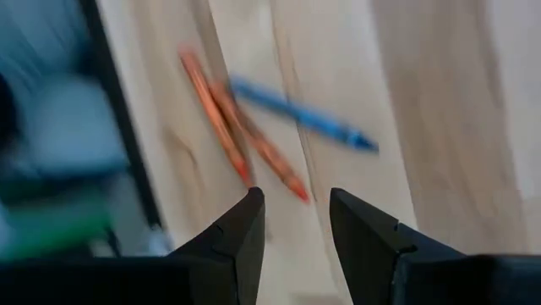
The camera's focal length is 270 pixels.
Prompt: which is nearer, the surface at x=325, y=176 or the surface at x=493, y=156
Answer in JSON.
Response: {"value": "surface at x=493, y=156"}

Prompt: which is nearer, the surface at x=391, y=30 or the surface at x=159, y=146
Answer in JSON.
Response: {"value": "surface at x=391, y=30"}

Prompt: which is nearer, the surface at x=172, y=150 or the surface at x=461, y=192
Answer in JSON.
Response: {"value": "surface at x=461, y=192"}

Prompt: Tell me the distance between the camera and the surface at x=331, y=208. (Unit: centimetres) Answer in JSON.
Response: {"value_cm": 10.2}

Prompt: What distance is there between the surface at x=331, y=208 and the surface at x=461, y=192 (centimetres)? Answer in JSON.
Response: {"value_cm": 7.6}

